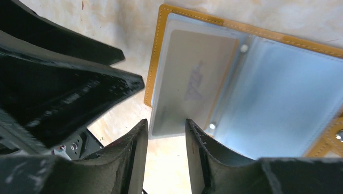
The card near (190, 80): nearer than 20mm to the end effector's fingertips? Yes or no?
=> no
